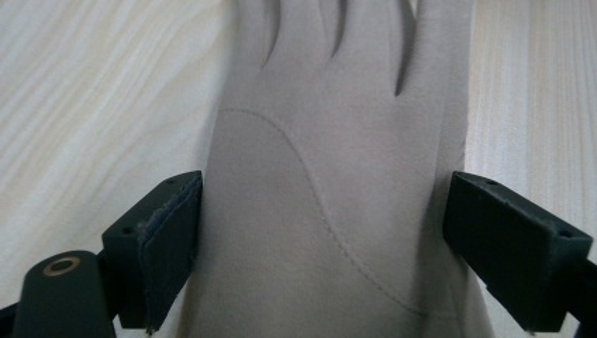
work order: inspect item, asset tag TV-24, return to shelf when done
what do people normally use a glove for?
covering and protecting a hand
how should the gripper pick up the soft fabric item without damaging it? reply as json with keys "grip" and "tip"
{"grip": "gentle pinch on a fold of the fabric", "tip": "lift slowly and avoid pulling on the stitching"}
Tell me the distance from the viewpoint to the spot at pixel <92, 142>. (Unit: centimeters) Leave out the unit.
11.6
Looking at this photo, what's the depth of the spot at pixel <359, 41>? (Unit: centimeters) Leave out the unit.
12.7
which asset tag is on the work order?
the asset tag on the work order is TV-24.
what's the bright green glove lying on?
the glove is grey-brown, not green; it's on a pale wood-grain surface
